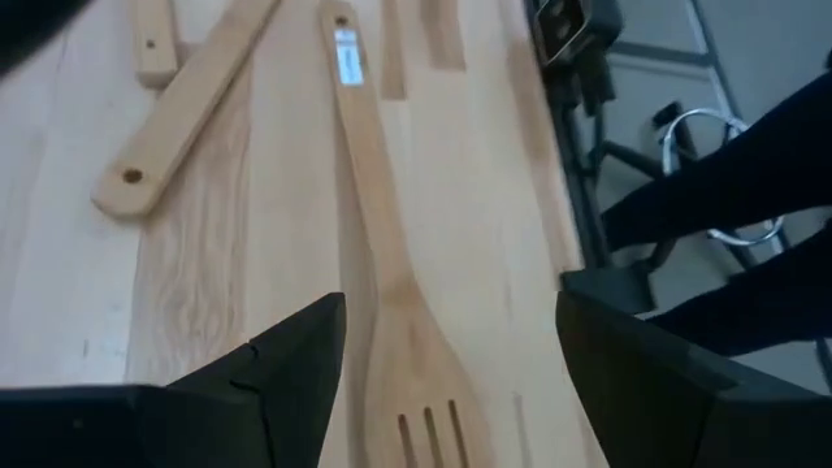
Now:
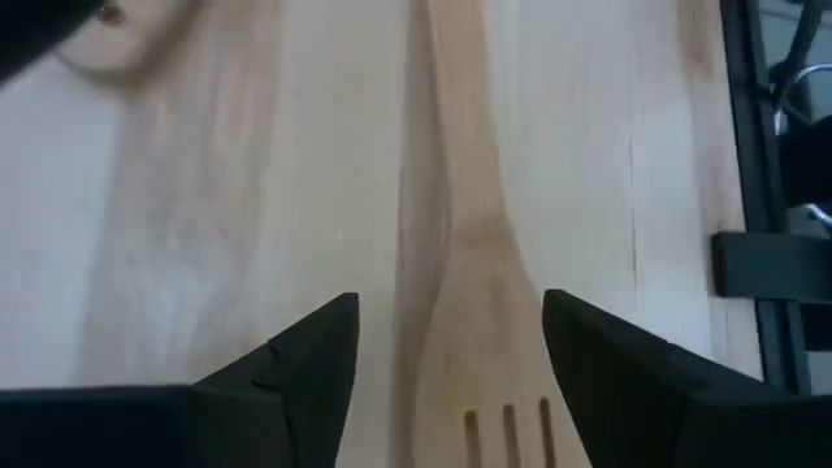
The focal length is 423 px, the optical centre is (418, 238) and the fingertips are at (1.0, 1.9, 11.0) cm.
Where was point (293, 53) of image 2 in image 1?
[258, 181]
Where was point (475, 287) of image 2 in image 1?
[397, 332]
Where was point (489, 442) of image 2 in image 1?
[416, 434]
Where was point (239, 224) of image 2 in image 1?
[229, 309]
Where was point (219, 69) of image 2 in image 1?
[207, 199]
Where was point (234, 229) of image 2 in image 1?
[226, 312]
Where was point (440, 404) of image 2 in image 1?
[381, 411]
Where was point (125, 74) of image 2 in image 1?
[144, 213]
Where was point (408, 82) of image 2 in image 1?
[340, 193]
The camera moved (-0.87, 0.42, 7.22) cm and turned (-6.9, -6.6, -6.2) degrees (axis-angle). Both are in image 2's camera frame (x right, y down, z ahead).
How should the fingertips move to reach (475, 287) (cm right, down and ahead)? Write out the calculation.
Same point in image 1: (397, 332)
Lens distortion: small
Without the rotation = (397, 332) rotated by (6.9, 6.6, 6.2) degrees = (439, 280)
Disparity in x = 439 - 475 = -36 px
Pixels from centre = 439 - 418 = 21 px
Depth = (focal length · move right - pixels from centre · move ahead) / disparity = (423 · (-0.87) - 21 · 7.22) / (-36) = (-368.01 - 151.62) / (-36) = -519.63 / (-36) = 14.4 cm
Right of the camera = (x - centre x) · depth / focal length = (475 - 418) · 14.4 / 423 = 1.9 cm
Down from the camera = (y - centre y) · depth / focal length = (287 - 238) · 14.4 / 423 = 1.7 cm
Offset = (right, down, depth) - fingertips = (1.9, 1.7, 14.4) - (1.0, 1.9, 11.0) = (0.9, -0.2, 3.4) cm
Would closing now pinch that exact spot? no
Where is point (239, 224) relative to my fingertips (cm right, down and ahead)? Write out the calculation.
Same point in image 1: (229, 309)
Lens distortion: small
Without the rotation = (229, 309) rotated by (6.9, 6.6, 6.2) degrees = (283, 238)
Disparity in x = 283 - 239 = 44 px
Pixels from centre = 283 - 418 = -135 px
Depth = (focal length · move right - pixels from centre · move ahead) / disparity = (423 · (-0.87) - (-135) · 7.22) / 44 = (-368.01 - (-974.7)) / 44 = 606.69 / 44 = 13.8 cm
Right of the camera = (x - centre x) · depth / focal length = (239 - 418) · 13.8 / 423 = -5.8 cm
Down from the camera = (y - centre y) · depth / focal length = (224 - 238) · 13.8 / 423 = -0.5 cm
Offset = (right, down, depth) - fingertips = (-5.8, -0.5, 13.8) - (1.0, 1.9, 11.0) = (-6.8, -2.4, 2.8) cm
Would closing now pinch that exact spot? no
